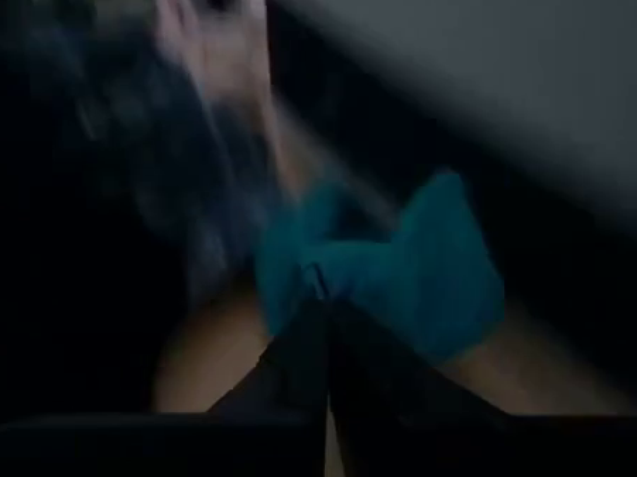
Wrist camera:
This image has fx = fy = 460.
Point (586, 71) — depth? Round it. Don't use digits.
Eleven centimetres.
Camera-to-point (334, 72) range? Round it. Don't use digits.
Twenty-one centimetres.
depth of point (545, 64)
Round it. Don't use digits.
Twelve centimetres.
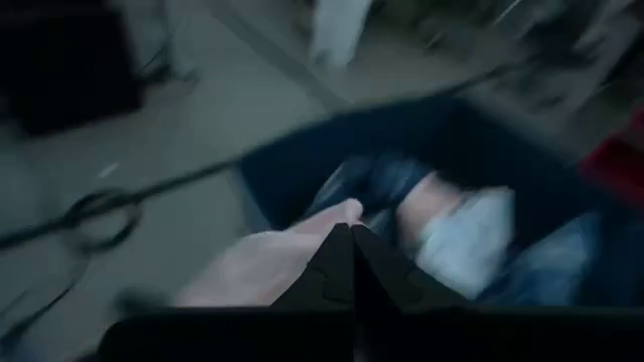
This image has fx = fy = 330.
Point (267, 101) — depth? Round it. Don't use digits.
Two hundred eleven centimetres.
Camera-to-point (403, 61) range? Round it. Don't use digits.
Two hundred eighty-two centimetres.
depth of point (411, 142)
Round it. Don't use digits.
Forty-nine centimetres.
